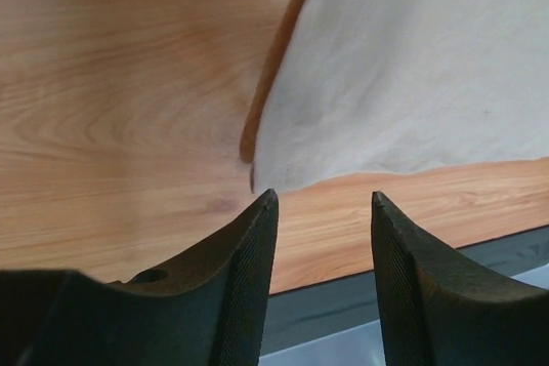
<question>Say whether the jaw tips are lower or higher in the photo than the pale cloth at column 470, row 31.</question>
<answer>Lower.</answer>
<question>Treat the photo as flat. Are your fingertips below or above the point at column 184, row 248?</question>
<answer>Above.</answer>
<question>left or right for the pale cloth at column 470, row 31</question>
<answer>Right.</answer>
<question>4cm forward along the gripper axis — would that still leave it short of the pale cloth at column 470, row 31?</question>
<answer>Yep.</answer>
